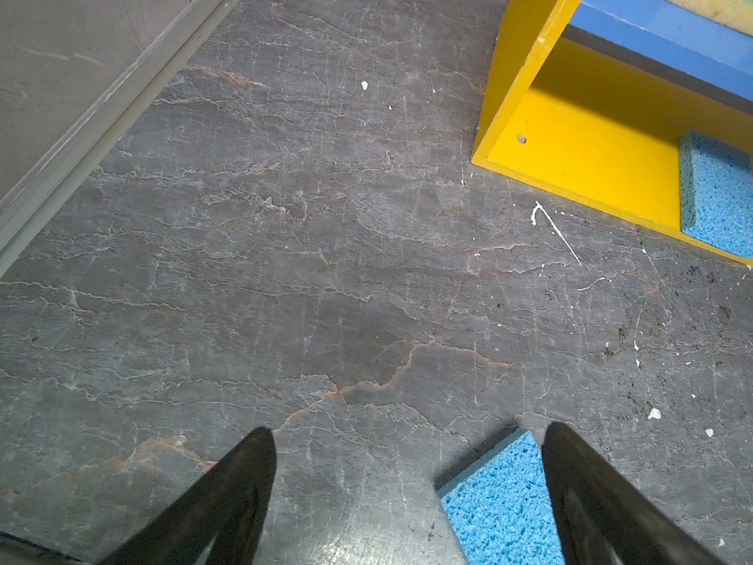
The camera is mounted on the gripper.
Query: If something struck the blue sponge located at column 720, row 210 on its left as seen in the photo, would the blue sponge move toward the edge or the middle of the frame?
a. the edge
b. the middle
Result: a
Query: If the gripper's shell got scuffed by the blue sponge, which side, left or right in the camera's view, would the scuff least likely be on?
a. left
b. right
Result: a
